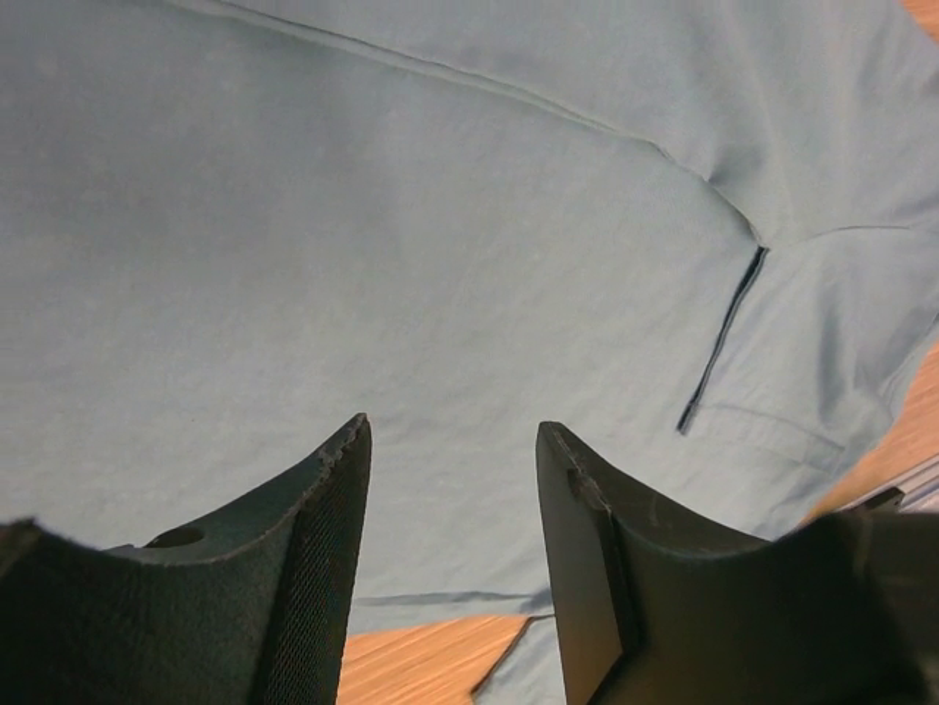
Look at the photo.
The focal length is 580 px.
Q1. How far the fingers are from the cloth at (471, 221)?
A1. ~0.102 metres.

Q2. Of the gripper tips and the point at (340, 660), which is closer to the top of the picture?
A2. The gripper tips.

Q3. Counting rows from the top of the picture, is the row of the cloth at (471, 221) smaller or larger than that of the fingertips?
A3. Smaller.

